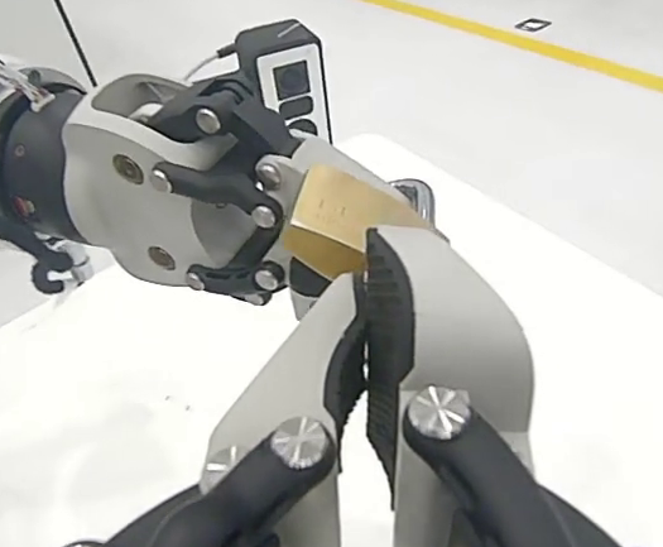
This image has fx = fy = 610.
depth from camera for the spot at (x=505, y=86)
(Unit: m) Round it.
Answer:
About 2.21 m.
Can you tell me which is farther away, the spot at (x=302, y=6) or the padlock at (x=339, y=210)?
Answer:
The spot at (x=302, y=6), by depth.
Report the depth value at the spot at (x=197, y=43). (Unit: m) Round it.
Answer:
I'd estimate 3.05 m.
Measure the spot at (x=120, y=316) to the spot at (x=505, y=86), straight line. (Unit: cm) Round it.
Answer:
Looks like 198 cm.
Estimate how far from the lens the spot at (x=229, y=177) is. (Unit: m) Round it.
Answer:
About 0.19 m.
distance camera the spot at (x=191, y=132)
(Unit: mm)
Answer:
About 190 mm from the camera.
